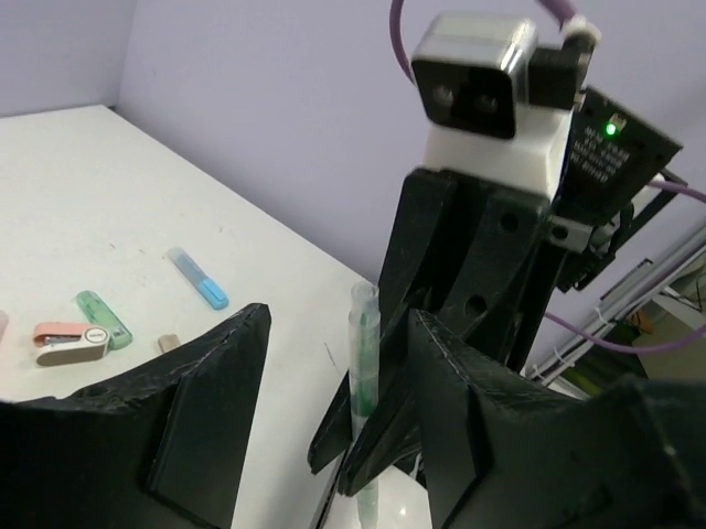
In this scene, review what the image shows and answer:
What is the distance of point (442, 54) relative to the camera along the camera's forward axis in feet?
0.50

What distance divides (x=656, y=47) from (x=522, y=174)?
1.884ft

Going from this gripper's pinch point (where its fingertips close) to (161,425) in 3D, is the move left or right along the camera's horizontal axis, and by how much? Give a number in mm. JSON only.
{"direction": "left", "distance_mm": 24}

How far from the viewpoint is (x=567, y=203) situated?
22.5 cm

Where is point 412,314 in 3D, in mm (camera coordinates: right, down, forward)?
(18, 14, 136)

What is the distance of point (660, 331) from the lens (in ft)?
9.35

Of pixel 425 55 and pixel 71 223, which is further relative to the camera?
pixel 71 223

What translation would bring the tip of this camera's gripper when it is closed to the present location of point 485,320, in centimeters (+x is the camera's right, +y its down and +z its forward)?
(6.0, 0.4, 2.7)

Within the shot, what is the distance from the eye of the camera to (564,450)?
44 millimetres

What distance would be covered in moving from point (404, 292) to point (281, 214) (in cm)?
71.7

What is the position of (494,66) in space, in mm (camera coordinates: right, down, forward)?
(47, -67, 143)

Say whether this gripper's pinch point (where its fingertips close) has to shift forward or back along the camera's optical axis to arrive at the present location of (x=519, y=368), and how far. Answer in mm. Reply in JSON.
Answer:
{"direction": "forward", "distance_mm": 48}

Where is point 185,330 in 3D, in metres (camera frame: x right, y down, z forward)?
(-0.209, 0.077, 0.540)

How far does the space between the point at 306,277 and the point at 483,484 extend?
0.69 m

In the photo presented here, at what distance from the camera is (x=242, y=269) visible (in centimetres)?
67.5

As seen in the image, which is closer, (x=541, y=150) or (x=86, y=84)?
(x=541, y=150)

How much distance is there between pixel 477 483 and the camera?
6.6cm

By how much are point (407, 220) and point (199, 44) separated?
2.491ft

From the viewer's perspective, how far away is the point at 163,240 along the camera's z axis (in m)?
0.64

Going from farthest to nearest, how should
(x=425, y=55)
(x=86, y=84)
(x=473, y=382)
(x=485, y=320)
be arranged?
(x=86, y=84)
(x=485, y=320)
(x=425, y=55)
(x=473, y=382)

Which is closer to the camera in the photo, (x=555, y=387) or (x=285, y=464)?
(x=285, y=464)

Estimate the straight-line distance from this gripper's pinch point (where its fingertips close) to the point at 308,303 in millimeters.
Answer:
549

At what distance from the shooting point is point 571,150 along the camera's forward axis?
8.42 inches

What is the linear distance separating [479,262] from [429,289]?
32 mm

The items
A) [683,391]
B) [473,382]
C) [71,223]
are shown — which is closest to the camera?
[683,391]

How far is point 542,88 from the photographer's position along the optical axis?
0.498 feet

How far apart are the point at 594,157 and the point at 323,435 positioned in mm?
181
